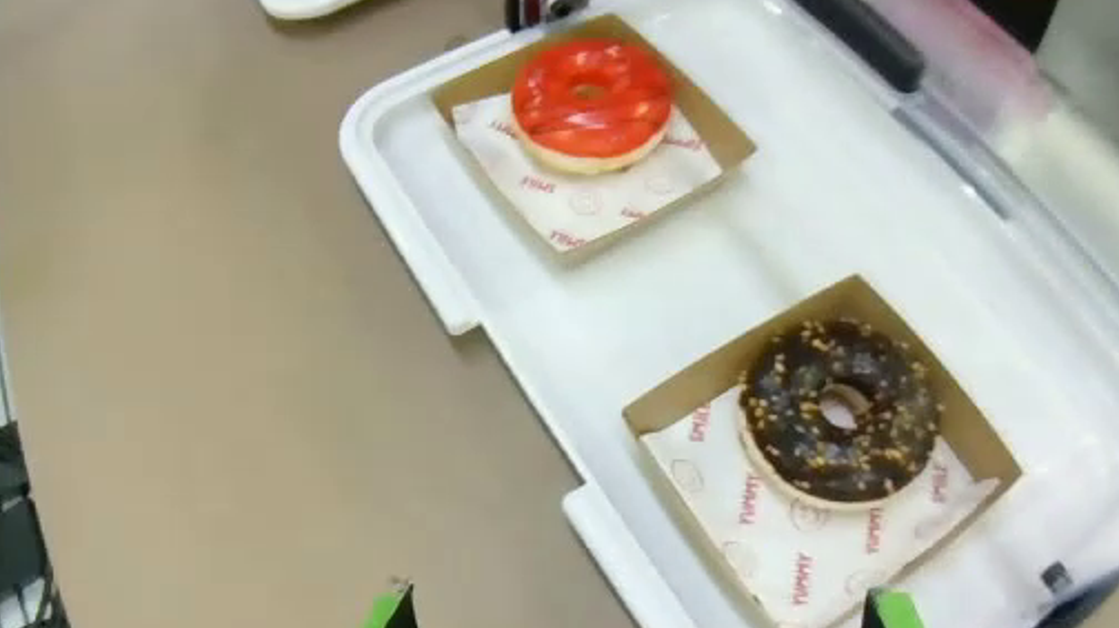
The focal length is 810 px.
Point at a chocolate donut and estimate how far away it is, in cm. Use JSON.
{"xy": [831, 464], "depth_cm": 33.6}
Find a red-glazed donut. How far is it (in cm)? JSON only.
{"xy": [589, 98], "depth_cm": 44.3}
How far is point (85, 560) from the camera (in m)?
0.348
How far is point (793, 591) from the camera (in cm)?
34.6
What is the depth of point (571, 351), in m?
0.398
